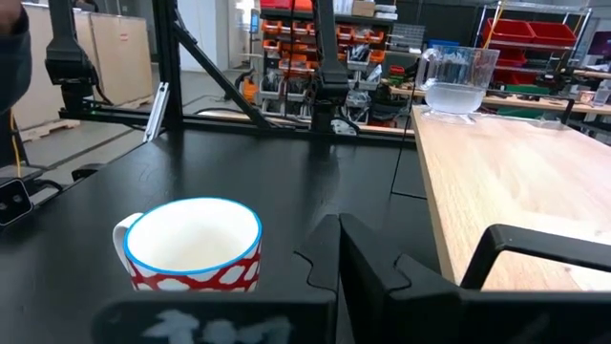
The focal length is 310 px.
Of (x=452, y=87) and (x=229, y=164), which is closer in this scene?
(x=452, y=87)

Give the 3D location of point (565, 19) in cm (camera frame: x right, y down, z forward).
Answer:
(316.7, -188.0, 372.1)

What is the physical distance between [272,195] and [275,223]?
3.04 inches

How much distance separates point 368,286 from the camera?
0.223 ft

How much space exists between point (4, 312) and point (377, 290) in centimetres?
34.5

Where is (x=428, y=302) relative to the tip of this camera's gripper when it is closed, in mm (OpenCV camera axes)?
(6, 0, -66)

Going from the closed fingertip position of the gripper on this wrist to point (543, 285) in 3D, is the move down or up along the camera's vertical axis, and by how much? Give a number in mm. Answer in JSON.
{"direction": "down", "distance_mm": 26}

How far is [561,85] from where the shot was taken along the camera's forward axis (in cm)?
335.0

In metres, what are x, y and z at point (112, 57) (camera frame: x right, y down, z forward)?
(-2.118, -1.255, 3.304)

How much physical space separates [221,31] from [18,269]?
494.4 cm

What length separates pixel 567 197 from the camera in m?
0.198

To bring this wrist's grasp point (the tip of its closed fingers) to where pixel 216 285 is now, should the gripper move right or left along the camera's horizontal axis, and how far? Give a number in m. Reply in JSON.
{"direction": "left", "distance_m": 0.062}

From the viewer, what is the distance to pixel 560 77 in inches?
131.25

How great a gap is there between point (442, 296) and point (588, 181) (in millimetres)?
269

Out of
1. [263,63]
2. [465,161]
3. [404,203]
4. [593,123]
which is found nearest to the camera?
[465,161]

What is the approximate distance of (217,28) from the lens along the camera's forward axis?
14.995 feet

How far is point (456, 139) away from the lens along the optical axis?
30.2cm

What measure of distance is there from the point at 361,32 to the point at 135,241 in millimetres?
2608

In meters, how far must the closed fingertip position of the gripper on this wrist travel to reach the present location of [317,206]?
0.354

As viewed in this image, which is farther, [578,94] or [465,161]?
[578,94]

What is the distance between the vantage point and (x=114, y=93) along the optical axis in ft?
11.097

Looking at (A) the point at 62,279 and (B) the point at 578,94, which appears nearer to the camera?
(A) the point at 62,279

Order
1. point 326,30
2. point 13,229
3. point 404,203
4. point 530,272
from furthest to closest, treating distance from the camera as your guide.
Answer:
point 326,30 > point 404,203 > point 13,229 > point 530,272

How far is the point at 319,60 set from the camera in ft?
2.317

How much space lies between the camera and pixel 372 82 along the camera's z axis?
8.096 ft

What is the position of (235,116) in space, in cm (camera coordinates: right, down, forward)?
(-19.2, -15.4, 82.4)

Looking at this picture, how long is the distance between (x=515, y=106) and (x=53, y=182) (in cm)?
310.1
